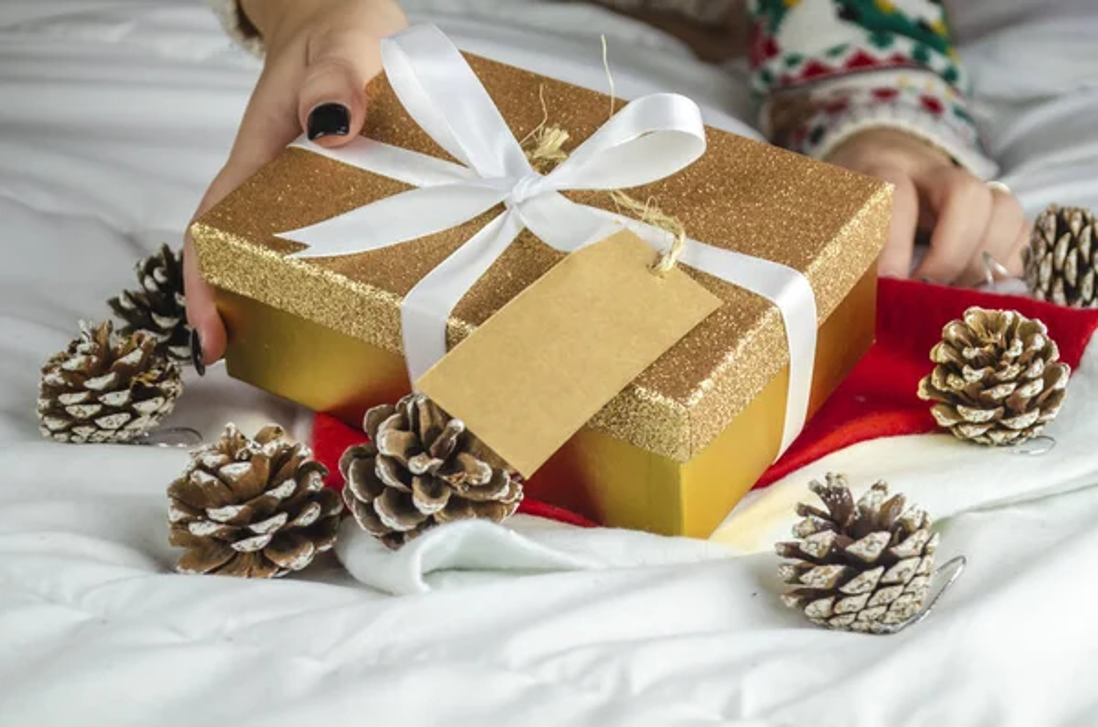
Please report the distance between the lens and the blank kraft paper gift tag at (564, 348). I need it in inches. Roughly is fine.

I'd estimate 24 in.

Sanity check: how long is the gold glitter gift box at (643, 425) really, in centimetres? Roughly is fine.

It's 22 cm long.

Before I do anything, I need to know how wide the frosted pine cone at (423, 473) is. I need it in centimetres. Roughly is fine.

5 cm wide.

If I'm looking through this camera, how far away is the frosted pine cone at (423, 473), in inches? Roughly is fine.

About 24 in.

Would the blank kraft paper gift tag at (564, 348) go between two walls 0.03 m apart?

no

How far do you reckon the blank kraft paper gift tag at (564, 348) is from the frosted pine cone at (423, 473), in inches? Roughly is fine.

Estimated: 2 in.

